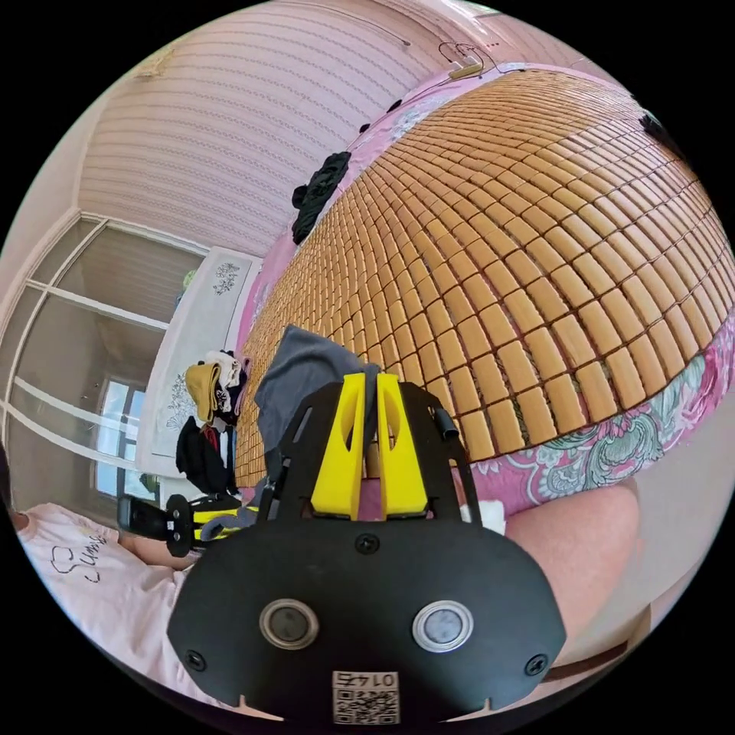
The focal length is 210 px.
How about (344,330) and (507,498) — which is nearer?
(507,498)

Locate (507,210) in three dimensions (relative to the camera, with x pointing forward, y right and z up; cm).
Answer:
(14.0, 13.1, 15.4)

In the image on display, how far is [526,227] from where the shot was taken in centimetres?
12.6

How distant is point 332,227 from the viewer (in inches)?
18.29

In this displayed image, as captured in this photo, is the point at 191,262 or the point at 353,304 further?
the point at 191,262

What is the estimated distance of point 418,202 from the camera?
23.9cm

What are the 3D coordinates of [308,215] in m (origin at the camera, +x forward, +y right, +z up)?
(0.628, -0.216, 0.568)

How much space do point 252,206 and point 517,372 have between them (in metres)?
1.85

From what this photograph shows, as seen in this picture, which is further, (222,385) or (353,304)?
(222,385)

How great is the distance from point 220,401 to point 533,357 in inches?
33.96

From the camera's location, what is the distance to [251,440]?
53.1 centimetres

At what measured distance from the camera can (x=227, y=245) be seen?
1355 mm

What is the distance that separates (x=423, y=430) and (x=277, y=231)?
1869 mm

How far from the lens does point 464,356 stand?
0.15m

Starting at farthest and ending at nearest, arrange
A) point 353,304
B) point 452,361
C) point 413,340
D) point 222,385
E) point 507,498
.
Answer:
point 222,385 > point 353,304 > point 413,340 > point 452,361 > point 507,498

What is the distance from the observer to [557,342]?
0.10 m

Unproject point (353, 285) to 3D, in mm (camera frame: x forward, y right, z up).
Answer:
(314, -23, 137)

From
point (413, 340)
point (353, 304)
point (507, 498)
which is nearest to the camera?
point (507, 498)

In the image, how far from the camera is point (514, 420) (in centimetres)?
11.8

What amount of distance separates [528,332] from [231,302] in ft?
5.22

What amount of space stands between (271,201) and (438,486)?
1.82 meters

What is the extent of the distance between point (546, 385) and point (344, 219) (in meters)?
0.52

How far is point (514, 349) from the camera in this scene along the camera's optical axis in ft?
0.42
